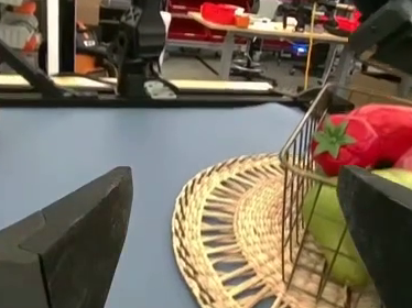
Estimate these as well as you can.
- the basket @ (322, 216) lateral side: right
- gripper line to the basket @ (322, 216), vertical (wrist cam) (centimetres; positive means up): -13.8
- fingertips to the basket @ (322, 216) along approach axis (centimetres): 17.1
